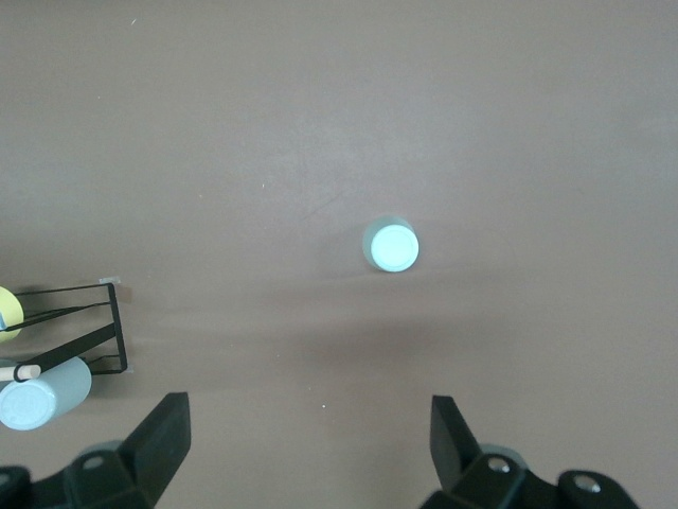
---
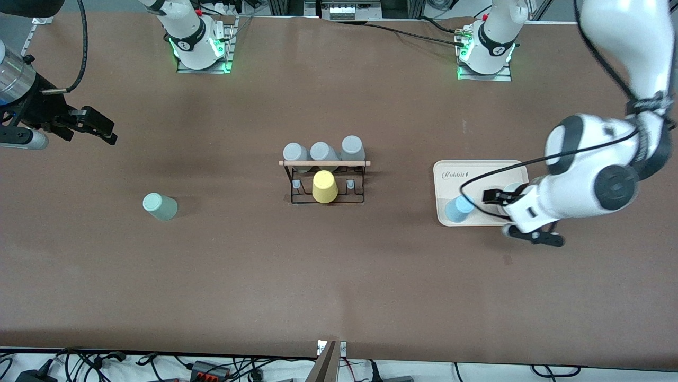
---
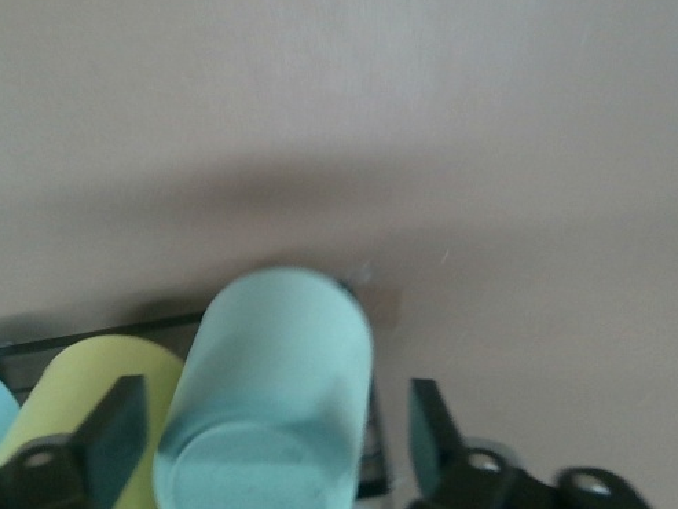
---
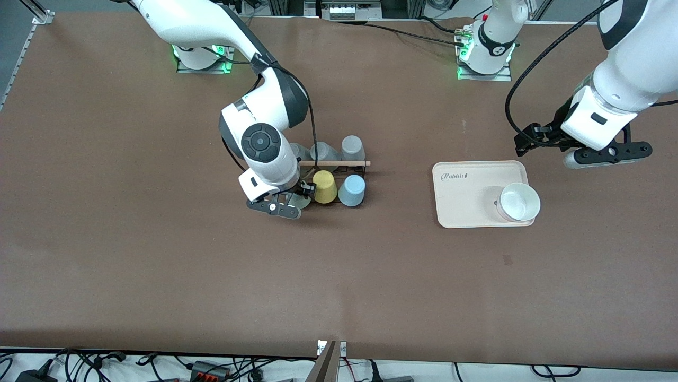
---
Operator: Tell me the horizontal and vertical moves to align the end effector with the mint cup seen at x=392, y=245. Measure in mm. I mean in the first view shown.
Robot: To center the mint cup seen at x=392, y=245 on the tool axis, the gripper moves 73 millimeters to the right and 35 millimeters up.
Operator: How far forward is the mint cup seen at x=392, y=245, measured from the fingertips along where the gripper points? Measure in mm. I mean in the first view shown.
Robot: The forward distance from the fingertips along the gripper's axis to the mint cup seen at x=392, y=245 is 322 millimeters.
